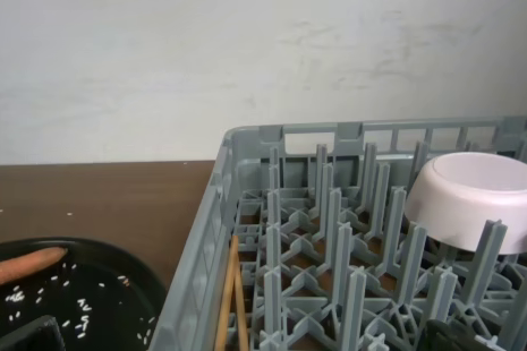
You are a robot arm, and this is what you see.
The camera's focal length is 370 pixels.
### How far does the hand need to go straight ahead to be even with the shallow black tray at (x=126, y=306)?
The shallow black tray at (x=126, y=306): 7.9 in.

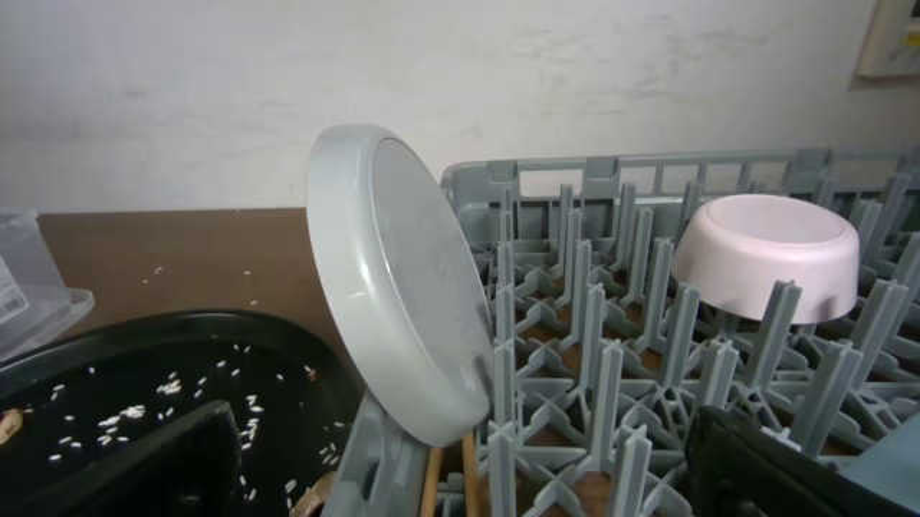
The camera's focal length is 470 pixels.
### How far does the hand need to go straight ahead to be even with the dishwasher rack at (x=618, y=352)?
The dishwasher rack at (x=618, y=352): 4.6 in.

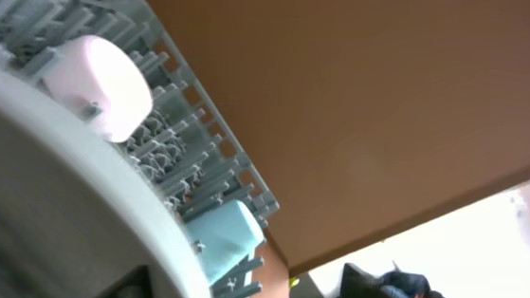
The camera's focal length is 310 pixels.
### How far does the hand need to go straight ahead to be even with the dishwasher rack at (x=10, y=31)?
The dishwasher rack at (x=10, y=31): 10.7 in.

